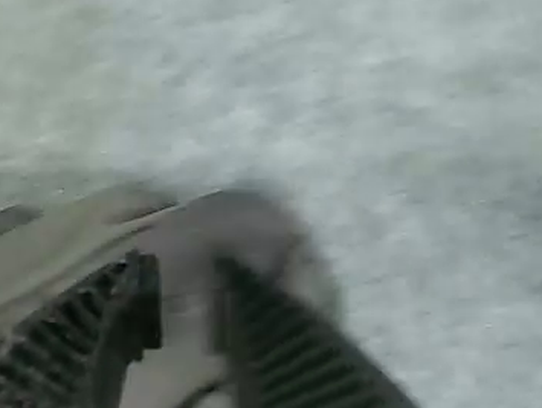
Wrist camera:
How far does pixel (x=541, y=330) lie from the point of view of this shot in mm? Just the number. 244
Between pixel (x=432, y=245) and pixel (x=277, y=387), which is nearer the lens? pixel (x=277, y=387)
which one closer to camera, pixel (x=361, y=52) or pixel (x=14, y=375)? pixel (x=14, y=375)
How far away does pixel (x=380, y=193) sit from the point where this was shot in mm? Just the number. 252
